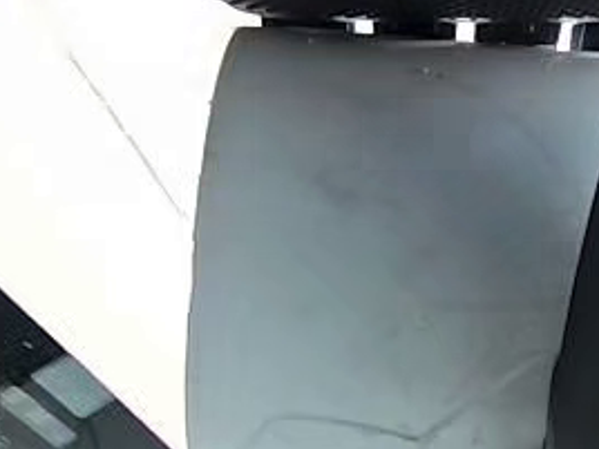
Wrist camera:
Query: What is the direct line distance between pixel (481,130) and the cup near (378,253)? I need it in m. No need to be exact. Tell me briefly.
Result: As the crow flies, pixel (481,130) to the cup near (378,253) is 0.02 m.
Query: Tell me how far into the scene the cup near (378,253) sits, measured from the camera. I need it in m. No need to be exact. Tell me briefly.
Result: Relative to the camera, the cup near (378,253) sits at a depth of 0.07 m.
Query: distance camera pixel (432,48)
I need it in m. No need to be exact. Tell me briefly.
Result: Along the camera's viewing axis, pixel (432,48) is 0.08 m out.
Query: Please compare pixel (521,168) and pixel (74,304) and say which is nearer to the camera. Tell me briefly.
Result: Of pixel (521,168) and pixel (74,304), the camera is closer to pixel (521,168).
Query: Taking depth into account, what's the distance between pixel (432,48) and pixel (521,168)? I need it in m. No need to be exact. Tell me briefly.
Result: Going straight from pixel (432,48) to pixel (521,168) covers 0.02 m.
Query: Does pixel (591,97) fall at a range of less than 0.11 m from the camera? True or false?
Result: True
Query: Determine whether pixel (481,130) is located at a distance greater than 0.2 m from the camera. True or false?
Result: False
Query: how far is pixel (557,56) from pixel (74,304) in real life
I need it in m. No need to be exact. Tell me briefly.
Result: The estimated distance from pixel (557,56) to pixel (74,304) is 0.32 m.
